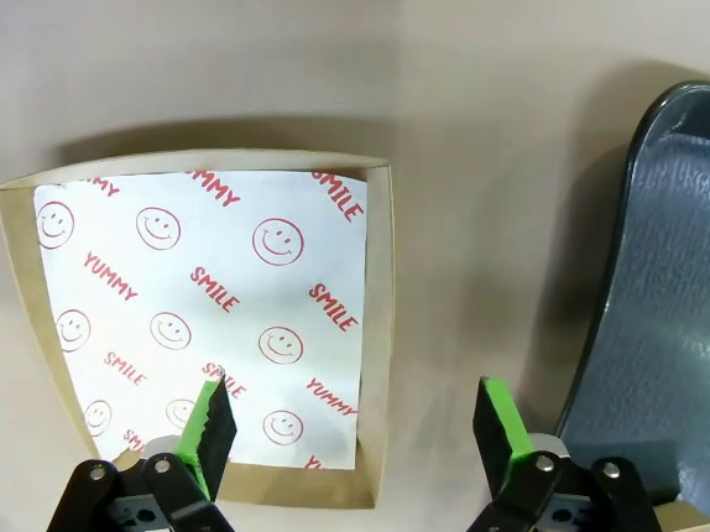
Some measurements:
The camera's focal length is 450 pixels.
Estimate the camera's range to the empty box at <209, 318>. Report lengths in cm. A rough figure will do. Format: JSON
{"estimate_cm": 16}
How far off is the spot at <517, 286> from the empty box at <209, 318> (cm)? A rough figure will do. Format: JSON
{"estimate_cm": 11}
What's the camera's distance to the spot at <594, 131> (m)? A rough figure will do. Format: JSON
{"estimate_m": 0.13}
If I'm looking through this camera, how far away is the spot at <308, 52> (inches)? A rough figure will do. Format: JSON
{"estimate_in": 5}
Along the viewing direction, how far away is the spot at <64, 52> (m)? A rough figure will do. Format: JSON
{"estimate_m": 0.12}
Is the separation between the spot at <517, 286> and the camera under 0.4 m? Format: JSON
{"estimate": true}
